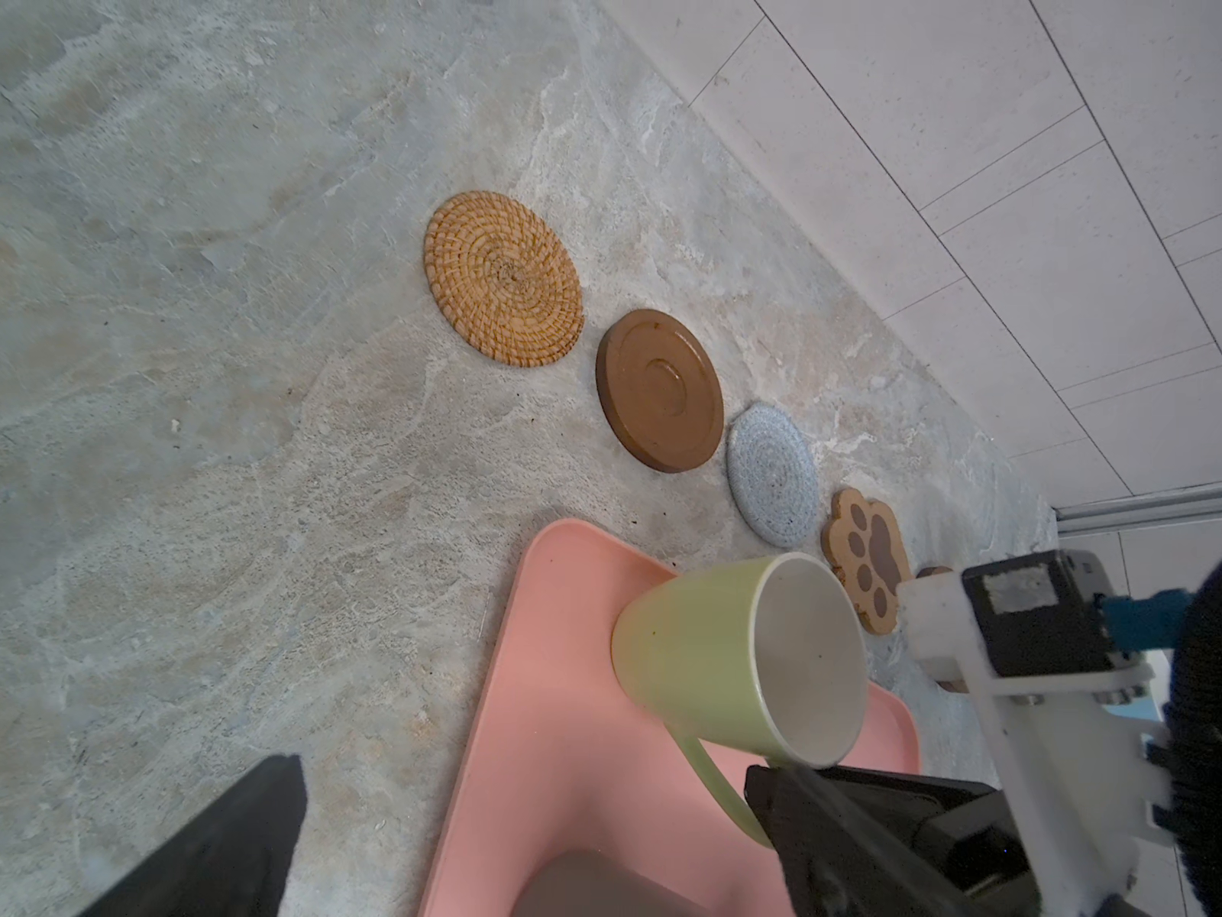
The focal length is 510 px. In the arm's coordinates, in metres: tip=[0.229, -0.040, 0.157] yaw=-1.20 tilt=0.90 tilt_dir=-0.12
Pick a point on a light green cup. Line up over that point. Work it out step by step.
Light green cup: at (704, 659)
Where the gripper would land: (352, 713)
Offset right in the picture ~ 0.133 m
Offset up in the picture ~ 0.019 m
Picture right, in the arm's axes = (cos(yaw), sin(yaw)) = (cos(-1.20), sin(-1.20)) = (0.362, -0.932)
Picture up, in the arm's axes = (-sin(yaw), cos(yaw)) = (0.932, 0.362)
Move = offset right * picture right + offset up * picture up = 0.133 * (0.362, -0.932) + 0.019 * (0.932, 0.362) = (0.066, -0.117) m
New position = tip + move = (0.229, -0.040) + (0.066, -0.117) = (0.295, -0.157) m
Length of the move = sqrt(0.066**2 + (-0.117)**2) = 0.134 m
Already lined up (within 0.02 m)? 0.134 >= 0.02, so no
